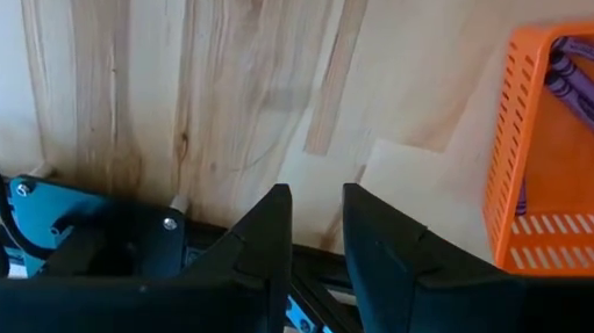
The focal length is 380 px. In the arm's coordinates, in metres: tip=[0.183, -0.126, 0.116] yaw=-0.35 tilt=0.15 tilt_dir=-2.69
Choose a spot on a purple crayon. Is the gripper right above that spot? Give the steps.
Purple crayon: pixel (565, 93)
Where the gripper would land: (325, 74)
Error right in the image ≈ 0.135 m
Error up in the image ≈ -0.004 m
Image right, in the arm's axes = (cos(yaw), sin(yaw)) = (cos(-0.35), sin(-0.35)) = (0.939, -0.343)
Image up, in the arm's axes = (-sin(yaw), cos(yaw)) = (0.343, 0.939)
Move = error right × image right + error up × image up = 0.135 × (0.939, -0.343) + (-0.004) × (0.343, 0.939) = (0.125, -0.050) m
Target = tip + move = (0.183, -0.126) + (0.125, -0.050) = (0.308, -0.176) m
Length of the move = √(0.125² + (-0.050)²) = 0.135 m
Lined up (within 0.02 m)? 0.135 ≥ 0.02, so no
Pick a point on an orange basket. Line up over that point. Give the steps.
Orange basket: pixel (582, 232)
Where the gripper would land: (325, 74)
Error right in the image ≈ 0.170 m
Error up in the image ≈ -0.095 m
Image right, in the arm's axes = (cos(yaw), sin(yaw)) = (cos(-0.35), sin(-0.35)) = (0.939, -0.343)
Image up, in the arm's axes = (-sin(yaw), cos(yaw)) = (0.343, 0.939)
Move = error right × image right + error up × image up = 0.170 × (0.939, -0.343) + (-0.095) × (0.343, 0.939) = (0.127, -0.148) m
Target = tip + move = (0.183, -0.126) + (0.127, -0.148) = (0.310, -0.274) m
Length of the move = √(0.127² + (-0.148)²) = 0.195 m
Lined up before the move (within 0.02 m)? 0.195 ≥ 0.02, so no
